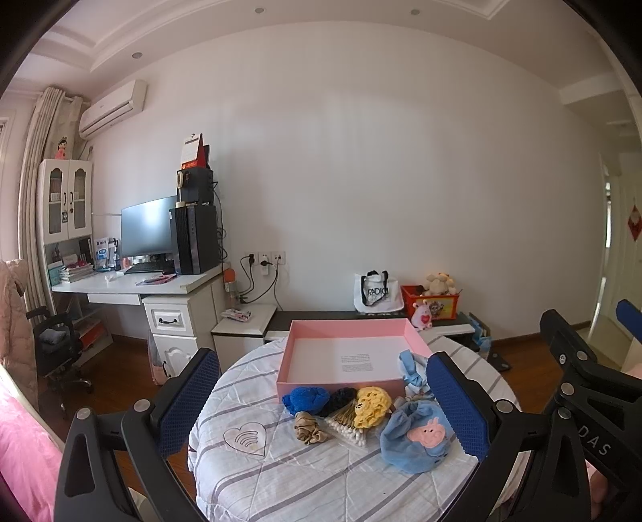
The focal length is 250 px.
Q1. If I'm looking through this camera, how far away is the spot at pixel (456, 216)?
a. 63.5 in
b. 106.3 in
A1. a

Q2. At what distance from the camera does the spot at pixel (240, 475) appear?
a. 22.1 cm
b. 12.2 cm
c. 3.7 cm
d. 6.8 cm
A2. a

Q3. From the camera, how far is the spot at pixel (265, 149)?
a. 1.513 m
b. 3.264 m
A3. a

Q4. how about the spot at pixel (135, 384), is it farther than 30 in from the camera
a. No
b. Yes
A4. b

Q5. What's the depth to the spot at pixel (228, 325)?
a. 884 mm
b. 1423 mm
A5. b

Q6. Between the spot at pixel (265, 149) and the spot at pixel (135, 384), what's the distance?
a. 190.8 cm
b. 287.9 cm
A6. a

